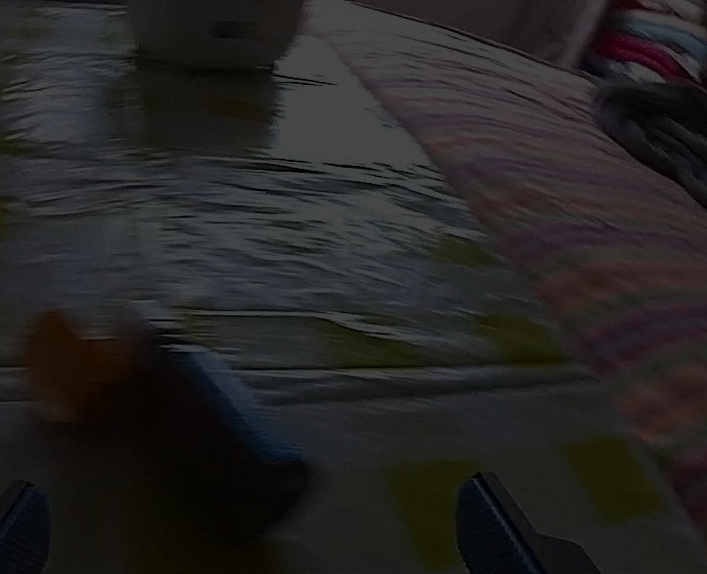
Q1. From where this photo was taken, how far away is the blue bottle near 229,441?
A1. ~20.3 cm

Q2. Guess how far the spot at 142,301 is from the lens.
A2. ~30.8 cm

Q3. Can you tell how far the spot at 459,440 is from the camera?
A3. ~29.9 cm

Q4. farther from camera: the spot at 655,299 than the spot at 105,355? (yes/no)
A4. yes

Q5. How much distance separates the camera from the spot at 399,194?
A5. ~51.6 cm

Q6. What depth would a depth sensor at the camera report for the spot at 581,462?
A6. ~31.3 cm

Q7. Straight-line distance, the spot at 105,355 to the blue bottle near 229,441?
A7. ~6.1 cm

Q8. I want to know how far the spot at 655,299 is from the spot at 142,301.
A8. ~41.8 cm

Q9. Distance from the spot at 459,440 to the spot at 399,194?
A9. ~26.5 cm

